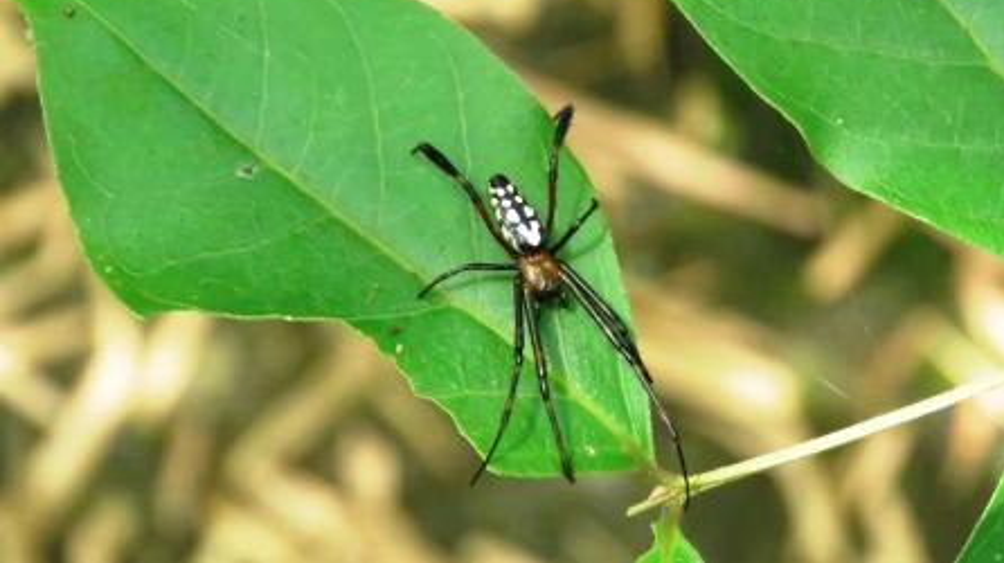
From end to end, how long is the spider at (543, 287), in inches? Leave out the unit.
2.0
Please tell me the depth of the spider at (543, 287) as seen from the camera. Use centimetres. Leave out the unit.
30.2
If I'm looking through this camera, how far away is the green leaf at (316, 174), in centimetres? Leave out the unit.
28.1
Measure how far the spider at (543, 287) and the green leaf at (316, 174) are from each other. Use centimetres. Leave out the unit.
3.9
